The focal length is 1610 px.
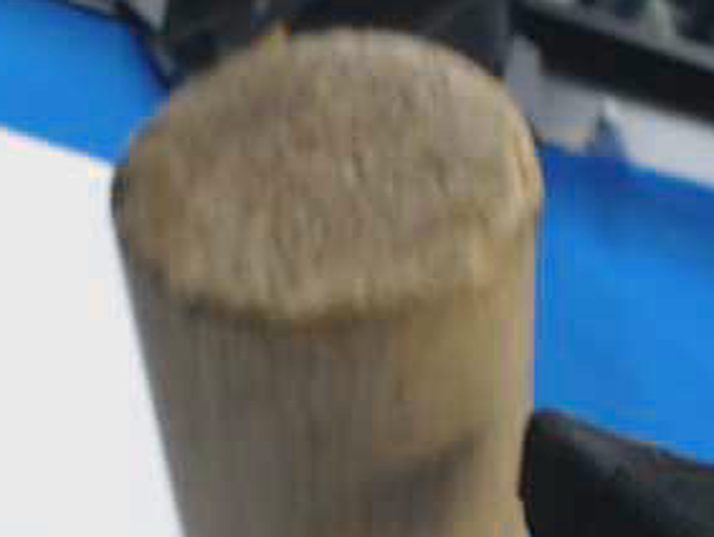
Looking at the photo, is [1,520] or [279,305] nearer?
[279,305]

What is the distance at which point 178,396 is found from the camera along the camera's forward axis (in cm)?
15.8

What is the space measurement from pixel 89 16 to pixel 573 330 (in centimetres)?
25.6

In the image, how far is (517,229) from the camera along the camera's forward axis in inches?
5.86

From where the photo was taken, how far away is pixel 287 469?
155 millimetres

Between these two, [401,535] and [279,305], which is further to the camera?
[401,535]

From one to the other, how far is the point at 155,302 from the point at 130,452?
1.129 ft

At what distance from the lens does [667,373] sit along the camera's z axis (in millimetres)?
636

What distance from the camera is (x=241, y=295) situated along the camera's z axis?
0.468 feet

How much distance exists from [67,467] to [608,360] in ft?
0.795

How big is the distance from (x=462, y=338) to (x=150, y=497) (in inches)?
13.26

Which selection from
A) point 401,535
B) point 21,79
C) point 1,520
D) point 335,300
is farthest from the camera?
point 21,79

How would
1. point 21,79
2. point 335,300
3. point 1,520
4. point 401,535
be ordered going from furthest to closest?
point 21,79 > point 1,520 > point 401,535 > point 335,300

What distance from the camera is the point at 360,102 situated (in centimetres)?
15.9

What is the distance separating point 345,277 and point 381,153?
1.6 centimetres

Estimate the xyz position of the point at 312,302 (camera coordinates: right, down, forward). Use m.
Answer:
(-0.004, 0.003, 0.141)

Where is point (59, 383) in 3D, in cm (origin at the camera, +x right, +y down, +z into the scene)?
(-9.3, 3.6, 50.0)

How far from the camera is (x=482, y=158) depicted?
0.152 meters

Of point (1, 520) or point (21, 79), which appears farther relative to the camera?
point (21, 79)

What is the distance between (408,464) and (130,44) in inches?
22.62

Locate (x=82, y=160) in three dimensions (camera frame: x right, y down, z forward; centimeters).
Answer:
(-10.4, -4.1, 61.2)

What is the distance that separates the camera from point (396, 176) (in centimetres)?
15.1

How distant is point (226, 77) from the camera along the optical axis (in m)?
0.164
